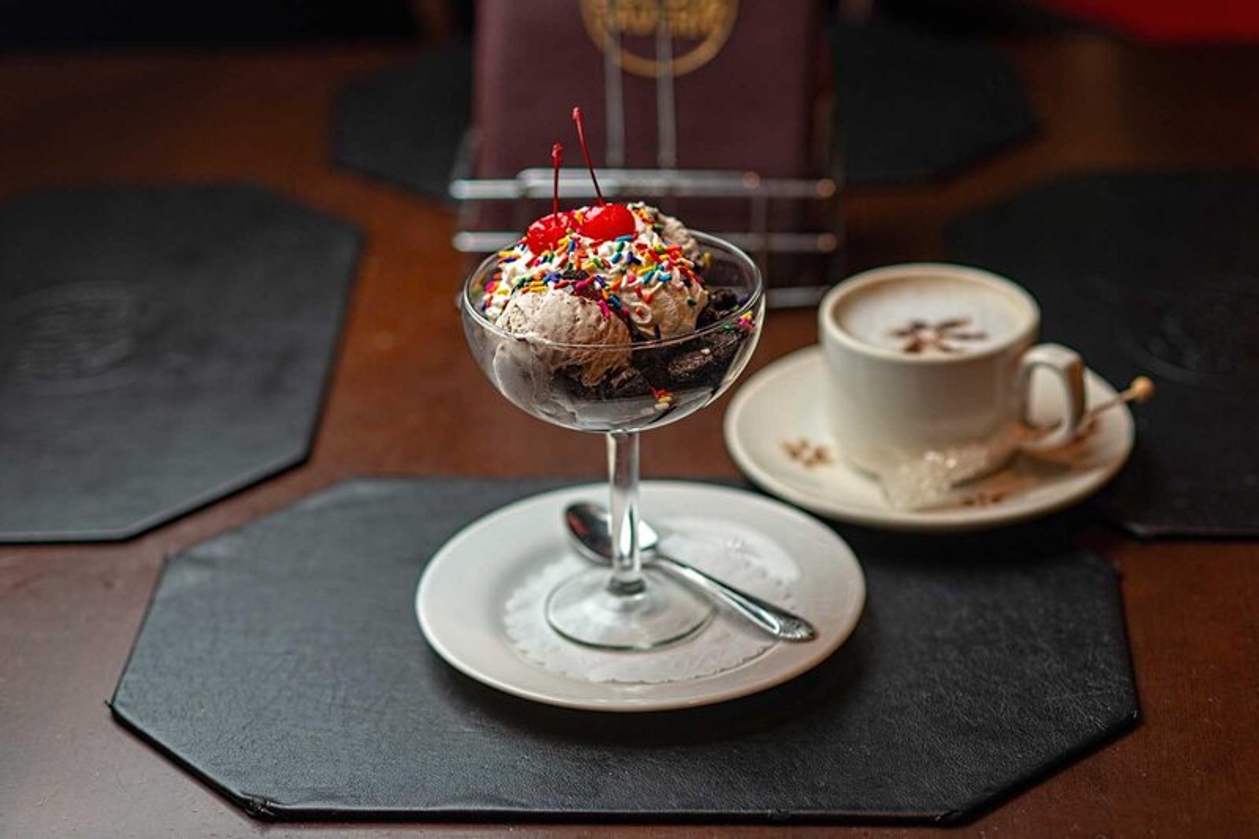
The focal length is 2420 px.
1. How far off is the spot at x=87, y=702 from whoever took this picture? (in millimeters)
about 892 millimeters
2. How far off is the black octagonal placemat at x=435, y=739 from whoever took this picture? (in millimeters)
about 854 millimeters
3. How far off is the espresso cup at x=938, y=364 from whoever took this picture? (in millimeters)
about 957 millimeters
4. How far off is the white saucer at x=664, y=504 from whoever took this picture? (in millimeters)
about 979 millimeters
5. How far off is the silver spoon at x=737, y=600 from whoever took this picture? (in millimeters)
about 899 millimeters
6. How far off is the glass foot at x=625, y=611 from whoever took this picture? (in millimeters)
about 913 millimeters
